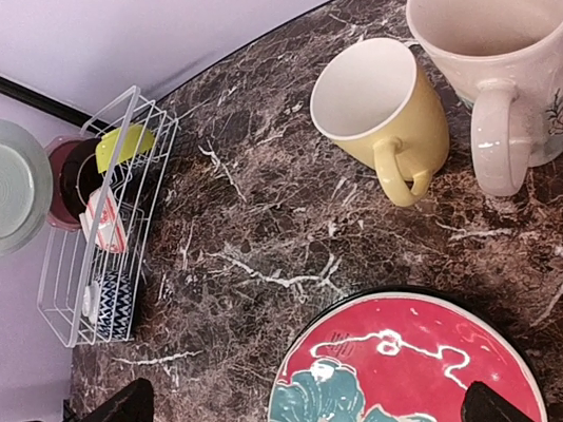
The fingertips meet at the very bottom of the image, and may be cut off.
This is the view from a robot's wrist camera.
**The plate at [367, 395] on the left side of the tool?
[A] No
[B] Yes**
[A]

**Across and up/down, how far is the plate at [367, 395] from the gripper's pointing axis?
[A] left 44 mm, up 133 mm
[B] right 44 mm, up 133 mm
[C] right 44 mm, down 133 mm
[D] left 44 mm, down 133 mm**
[C]

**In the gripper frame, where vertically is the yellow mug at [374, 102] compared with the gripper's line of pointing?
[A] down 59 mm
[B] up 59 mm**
[B]

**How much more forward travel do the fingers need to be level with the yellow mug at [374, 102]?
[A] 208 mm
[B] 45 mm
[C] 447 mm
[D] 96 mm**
[A]

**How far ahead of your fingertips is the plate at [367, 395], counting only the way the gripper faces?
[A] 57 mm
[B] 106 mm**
[B]

